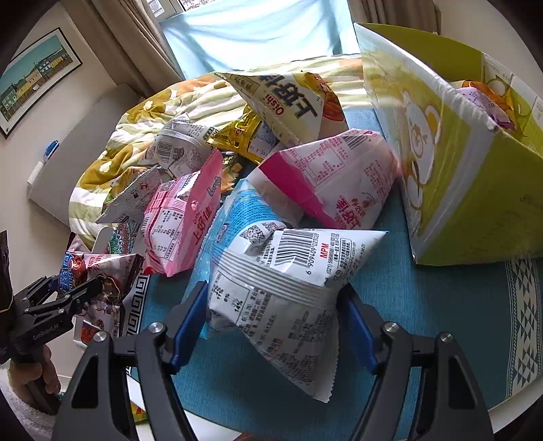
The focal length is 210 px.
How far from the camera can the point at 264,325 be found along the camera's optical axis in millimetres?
86

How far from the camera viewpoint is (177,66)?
1.02 meters

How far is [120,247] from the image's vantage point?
0.25m

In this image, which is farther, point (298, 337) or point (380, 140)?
point (380, 140)

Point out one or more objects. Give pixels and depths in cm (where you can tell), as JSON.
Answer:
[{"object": "blue-and-white bag", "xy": [282, 288], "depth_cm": 8.6}, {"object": "green box", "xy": [458, 170]}]

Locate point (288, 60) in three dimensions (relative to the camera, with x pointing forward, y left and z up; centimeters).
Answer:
(77.2, -7.8, 84.5)

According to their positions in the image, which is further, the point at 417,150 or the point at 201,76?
the point at 201,76

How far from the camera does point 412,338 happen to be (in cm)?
6.1

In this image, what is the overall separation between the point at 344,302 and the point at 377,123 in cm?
23.5

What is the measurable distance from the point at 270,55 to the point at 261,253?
4.889ft

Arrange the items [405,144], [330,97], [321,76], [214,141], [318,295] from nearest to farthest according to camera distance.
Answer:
[318,295], [405,144], [330,97], [214,141], [321,76]

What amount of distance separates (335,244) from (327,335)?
0.156ft

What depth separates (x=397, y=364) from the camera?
0.165 ft

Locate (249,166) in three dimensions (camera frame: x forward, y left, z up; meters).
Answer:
(0.239, 0.027, 0.077)

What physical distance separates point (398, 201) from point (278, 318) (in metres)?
0.15

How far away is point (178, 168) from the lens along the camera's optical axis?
0.24 meters

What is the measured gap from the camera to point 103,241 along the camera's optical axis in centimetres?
24.1

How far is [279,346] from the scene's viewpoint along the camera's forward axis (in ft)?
0.29
